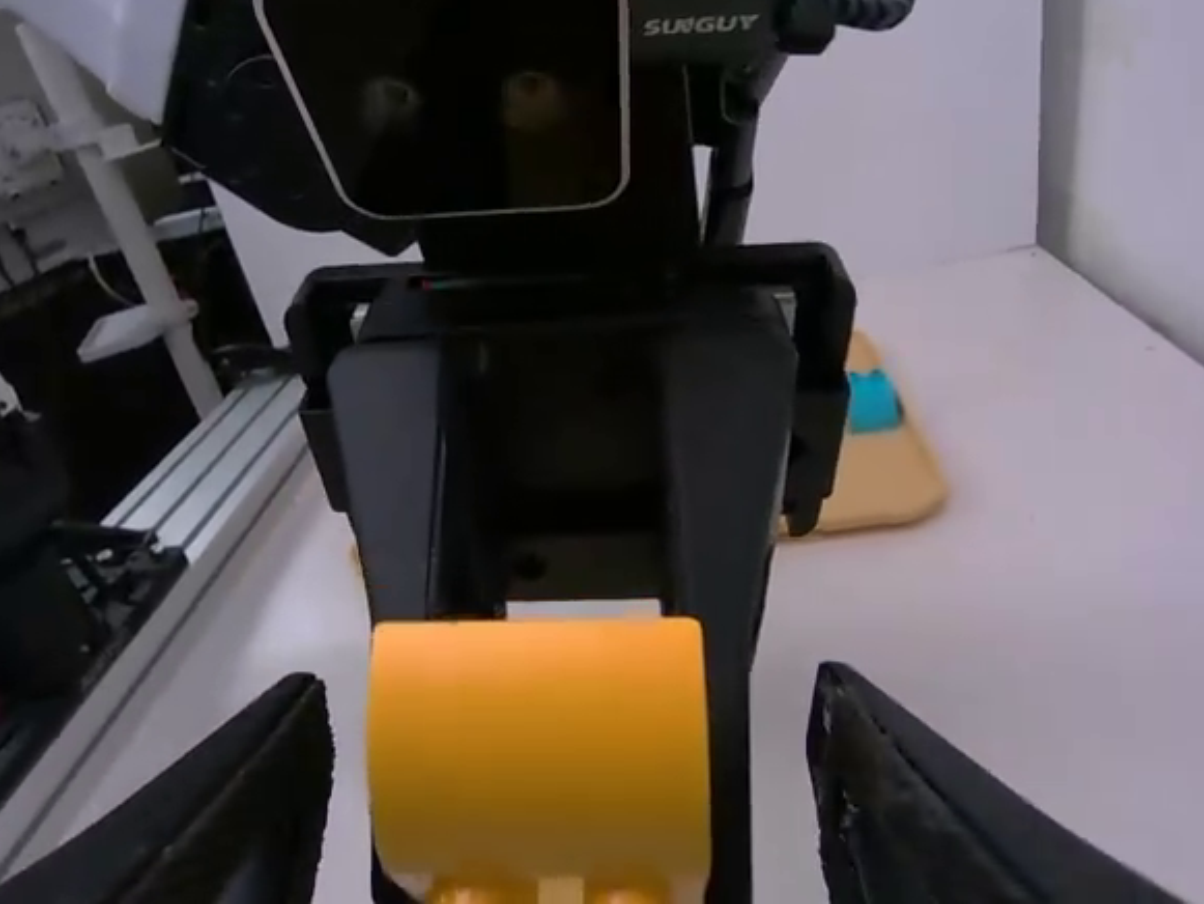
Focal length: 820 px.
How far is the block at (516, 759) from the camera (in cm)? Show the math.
Real size ≈ 3.1 cm
Opposite edges: (367, 759), (707, 759)
Apparent size = 707 - 367 = 340 px
Depth = focal length * real size / apparent size = 820 * 3.1 / 340 = 7.5 cm
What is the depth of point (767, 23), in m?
0.113
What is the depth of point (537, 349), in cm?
13.2
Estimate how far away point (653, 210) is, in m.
0.136
